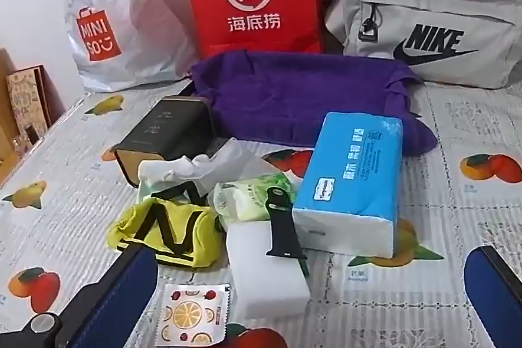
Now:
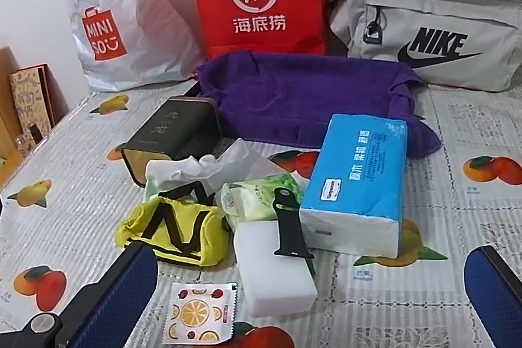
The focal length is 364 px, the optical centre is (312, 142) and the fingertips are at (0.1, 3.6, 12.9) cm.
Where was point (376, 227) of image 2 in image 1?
[371, 227]
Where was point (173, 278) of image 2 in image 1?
[166, 279]
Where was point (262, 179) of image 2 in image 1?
[256, 179]
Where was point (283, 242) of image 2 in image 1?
[276, 243]
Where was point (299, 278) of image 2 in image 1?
[292, 279]
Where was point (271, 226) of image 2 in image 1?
[263, 226]
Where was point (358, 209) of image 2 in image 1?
[352, 208]
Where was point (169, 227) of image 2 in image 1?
[162, 228]
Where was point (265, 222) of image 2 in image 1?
[258, 223]
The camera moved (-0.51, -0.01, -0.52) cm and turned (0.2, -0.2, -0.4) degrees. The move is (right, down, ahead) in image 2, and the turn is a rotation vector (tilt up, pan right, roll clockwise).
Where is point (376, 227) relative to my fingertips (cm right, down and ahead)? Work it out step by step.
Match in image 1: (371, 227)
Lens distortion: small
Without the rotation = (371, 227) rotated by (-0.2, 0.2, 0.4) degrees = (372, 229)
Parallax in x = 372 − 376 = -4 px, too small to triangulate
Estimated depth ≈ 30.5 cm
Right of the camera ≈ 5.6 cm
Down from the camera ≈ 7.4 cm
Offset = (right, down, depth) − fingertips = (5.6, 7.4, 30.5) − (0.1, 3.6, 12.9) = (5.5, 3.8, 17.6) cm
Between the fingers? no
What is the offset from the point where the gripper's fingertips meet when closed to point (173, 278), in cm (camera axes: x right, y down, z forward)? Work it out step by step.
Match in image 1: (166, 279)
Lens distortion: too large to triangulate
Estimated depth ≈ 31.4 cm
Right of the camera ≈ -13.3 cm
Down from the camera ≈ 13.0 cm
Offset = (right, down, depth) − fingertips = (-13.3, 13.0, 31.4) − (0.1, 3.6, 12.9) = (-13.4, 9.4, 18.5) cm
Between the fingers? no
